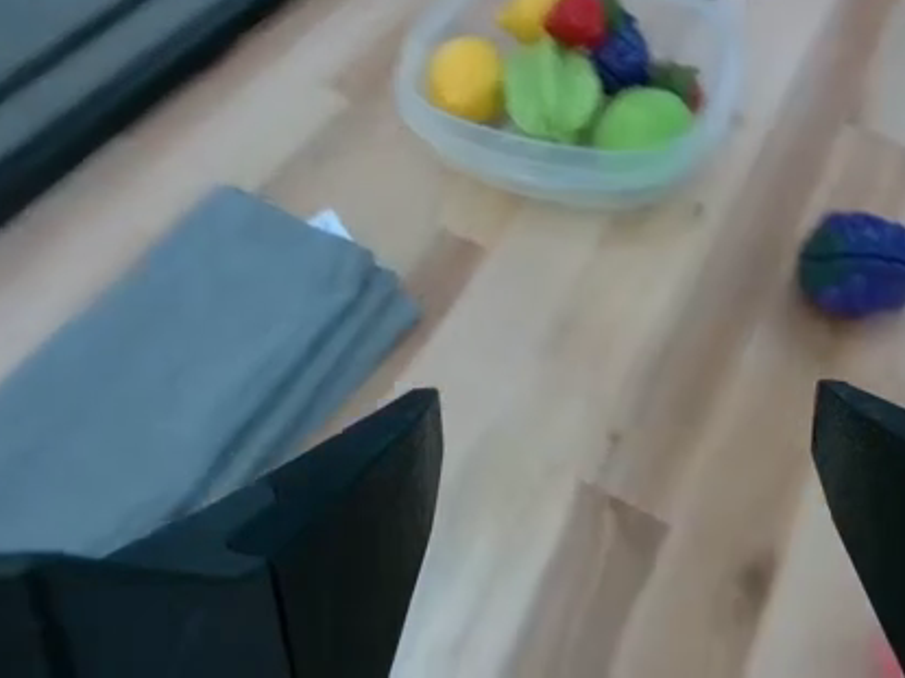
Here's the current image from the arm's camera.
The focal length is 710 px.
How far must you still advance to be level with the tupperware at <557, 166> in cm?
23.3

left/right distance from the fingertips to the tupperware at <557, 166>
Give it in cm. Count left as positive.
1.2

